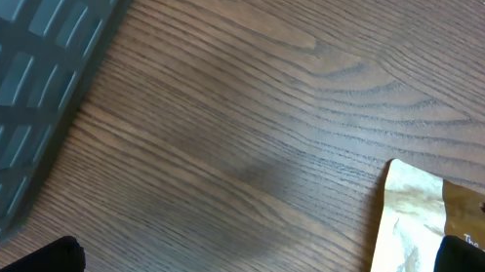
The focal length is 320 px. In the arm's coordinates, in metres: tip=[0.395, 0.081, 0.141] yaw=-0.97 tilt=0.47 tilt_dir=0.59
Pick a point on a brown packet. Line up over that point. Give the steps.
Brown packet: at (434, 210)
Spot straight below the gripper: (249, 190)
Gap right in the image ≈ 0.131 m
Gap up in the image ≈ -0.010 m
Image right, in the arm's axes = (cos(yaw), sin(yaw)) = (cos(-0.97), sin(-0.97)) = (0.565, -0.825)
Image up, in the arm's axes = (-sin(yaw), cos(yaw)) = (0.825, 0.565)
Move = gap right × image right + gap up × image up = 0.131 × (0.565, -0.825) + (-0.010) × (0.825, 0.565) = (0.066, -0.114) m
New position = tip + move = (0.395, 0.081) + (0.066, -0.114) = (0.461, -0.033) m
Length of the move = √(0.066² + (-0.114)²) = 0.132 m
Lined up to begin with (within 0.02 m)? 0.132 ≥ 0.02, so no
